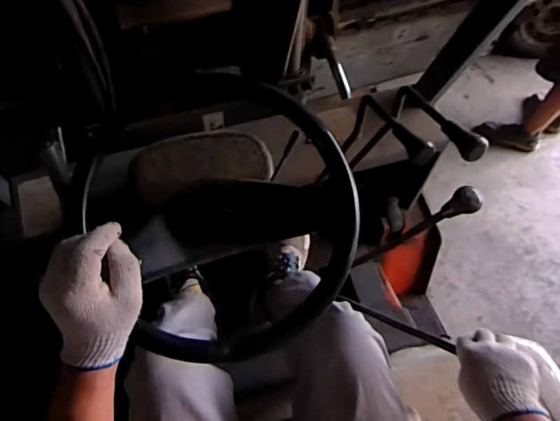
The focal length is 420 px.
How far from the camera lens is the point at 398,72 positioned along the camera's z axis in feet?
6.830

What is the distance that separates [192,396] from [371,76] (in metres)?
1.796

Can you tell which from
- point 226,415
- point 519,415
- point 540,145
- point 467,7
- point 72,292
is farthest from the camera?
point 540,145

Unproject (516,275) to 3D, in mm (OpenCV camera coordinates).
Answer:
(991, 272, 1952)

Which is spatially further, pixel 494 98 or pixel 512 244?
pixel 494 98

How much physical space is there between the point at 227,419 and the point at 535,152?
2.237m

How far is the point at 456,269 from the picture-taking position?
195.6 cm

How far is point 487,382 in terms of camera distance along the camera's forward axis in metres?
0.610

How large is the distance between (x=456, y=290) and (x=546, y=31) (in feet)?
5.174

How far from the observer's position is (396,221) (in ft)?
3.980

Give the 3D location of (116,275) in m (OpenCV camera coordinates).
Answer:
(-0.165, 0.065, 0.408)

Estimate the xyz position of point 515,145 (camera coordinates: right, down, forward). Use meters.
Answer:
(1.179, -0.341, 2.292)

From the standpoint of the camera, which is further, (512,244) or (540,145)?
(540,145)

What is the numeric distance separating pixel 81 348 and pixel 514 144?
2385 millimetres

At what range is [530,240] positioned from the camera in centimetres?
205.4

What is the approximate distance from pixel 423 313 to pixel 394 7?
129.4 centimetres

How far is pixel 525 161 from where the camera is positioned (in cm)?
228.5

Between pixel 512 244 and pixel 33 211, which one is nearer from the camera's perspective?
pixel 33 211

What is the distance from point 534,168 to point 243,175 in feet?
6.594

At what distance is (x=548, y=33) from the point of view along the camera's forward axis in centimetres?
243.7

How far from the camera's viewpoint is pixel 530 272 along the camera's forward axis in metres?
1.965

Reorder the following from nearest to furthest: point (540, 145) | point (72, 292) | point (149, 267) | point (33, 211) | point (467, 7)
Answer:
point (72, 292), point (149, 267), point (33, 211), point (467, 7), point (540, 145)

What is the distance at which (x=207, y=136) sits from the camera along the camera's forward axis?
74.2cm
